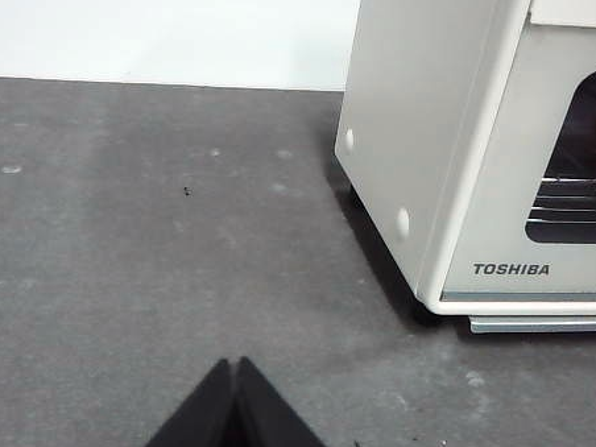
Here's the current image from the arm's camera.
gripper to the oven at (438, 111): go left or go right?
Right.
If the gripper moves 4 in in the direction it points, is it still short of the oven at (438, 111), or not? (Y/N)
Y.
